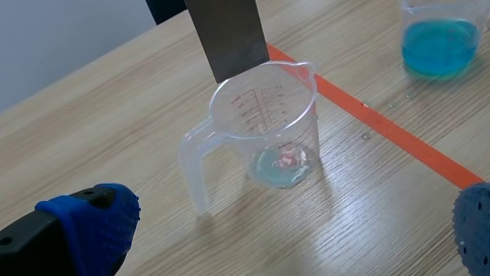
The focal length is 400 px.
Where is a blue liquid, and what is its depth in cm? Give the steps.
Pixel: (438, 47)
Opposite edges: (402, 47), (476, 47)
Size in the image = 476 - 402 = 74 px
True size ≈ 7.3 cm
Depth = focal length × true size / size in the image = 400 × 7.3 / 74 = 39.5 cm
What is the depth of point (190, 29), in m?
0.621
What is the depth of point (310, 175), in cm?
38.8
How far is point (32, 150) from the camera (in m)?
0.523
